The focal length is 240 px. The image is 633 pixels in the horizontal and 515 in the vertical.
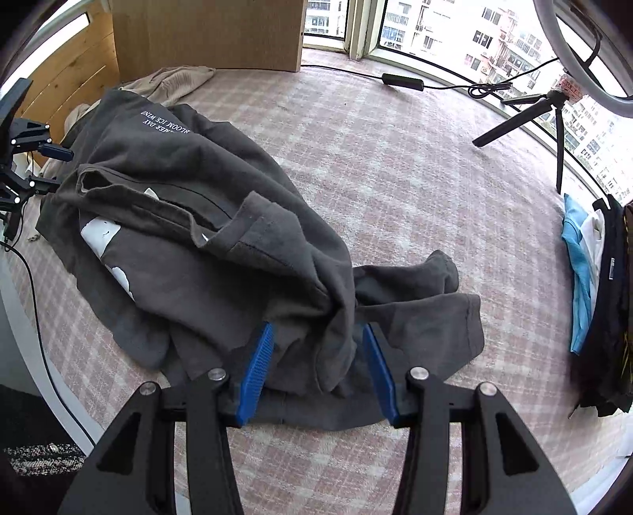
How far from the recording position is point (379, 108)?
275 mm

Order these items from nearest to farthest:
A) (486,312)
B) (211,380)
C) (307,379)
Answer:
(211,380) → (307,379) → (486,312)

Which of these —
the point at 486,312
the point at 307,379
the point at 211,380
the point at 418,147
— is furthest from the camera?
the point at 418,147

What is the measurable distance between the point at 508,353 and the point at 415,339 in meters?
0.117

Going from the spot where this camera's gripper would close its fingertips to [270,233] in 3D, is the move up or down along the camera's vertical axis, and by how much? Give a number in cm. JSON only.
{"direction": "up", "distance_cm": 5.3}

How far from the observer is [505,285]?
192mm

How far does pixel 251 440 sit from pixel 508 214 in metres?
0.353

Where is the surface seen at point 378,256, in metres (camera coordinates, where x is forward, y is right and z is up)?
(0.200, 0.051, 0.007)

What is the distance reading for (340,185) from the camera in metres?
0.224

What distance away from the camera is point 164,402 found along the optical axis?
0.201 ft

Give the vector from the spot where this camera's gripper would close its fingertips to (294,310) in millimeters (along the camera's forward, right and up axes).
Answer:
(2, -14, 11)

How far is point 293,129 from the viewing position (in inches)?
9.94

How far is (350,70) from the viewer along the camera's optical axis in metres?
0.317

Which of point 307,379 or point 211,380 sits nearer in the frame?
point 211,380

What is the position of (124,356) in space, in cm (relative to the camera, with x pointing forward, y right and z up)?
(15.5, -17.4, -8.3)

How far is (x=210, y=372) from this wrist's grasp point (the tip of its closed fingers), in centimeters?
6.8

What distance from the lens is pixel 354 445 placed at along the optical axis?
14.5 centimetres

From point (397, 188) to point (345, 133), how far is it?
0.305 feet

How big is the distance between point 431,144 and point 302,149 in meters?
0.163

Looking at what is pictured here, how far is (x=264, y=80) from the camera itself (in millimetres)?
298

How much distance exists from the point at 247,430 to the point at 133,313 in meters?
0.132

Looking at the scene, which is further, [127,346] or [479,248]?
[479,248]

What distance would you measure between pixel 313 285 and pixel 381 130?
231 millimetres

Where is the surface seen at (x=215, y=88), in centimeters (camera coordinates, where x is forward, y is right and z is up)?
(29.4, -16.7, 28.6)

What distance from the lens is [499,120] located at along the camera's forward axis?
1.008 feet

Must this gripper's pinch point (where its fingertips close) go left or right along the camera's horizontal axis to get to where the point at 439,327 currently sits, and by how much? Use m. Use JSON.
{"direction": "right", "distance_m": 0.090}

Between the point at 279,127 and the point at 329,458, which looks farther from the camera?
the point at 279,127
